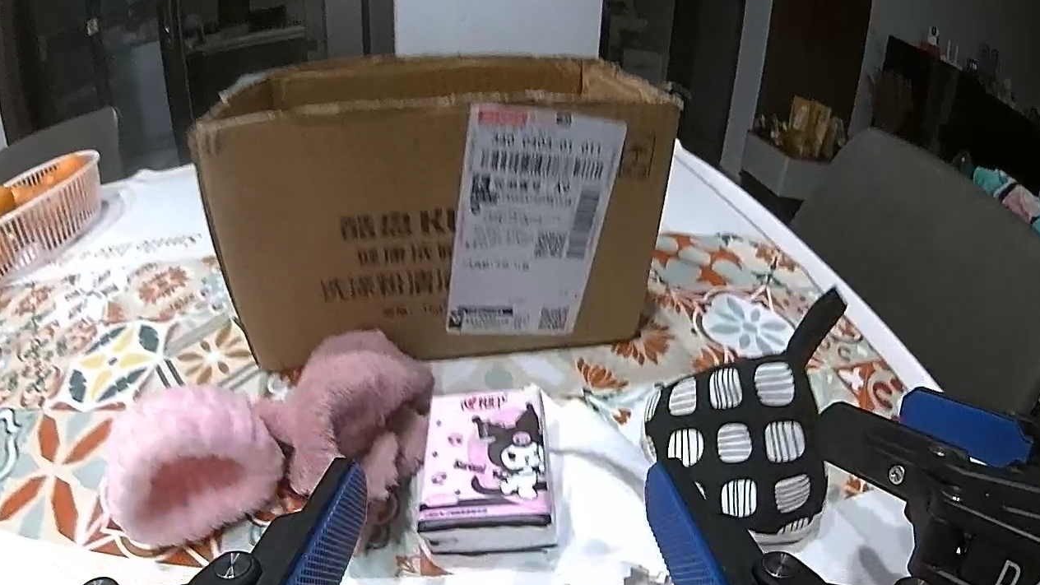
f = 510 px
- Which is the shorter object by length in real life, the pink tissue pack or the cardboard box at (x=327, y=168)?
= pink tissue pack
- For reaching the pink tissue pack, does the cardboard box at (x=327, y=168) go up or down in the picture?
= down
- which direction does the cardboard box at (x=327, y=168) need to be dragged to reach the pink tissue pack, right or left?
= right
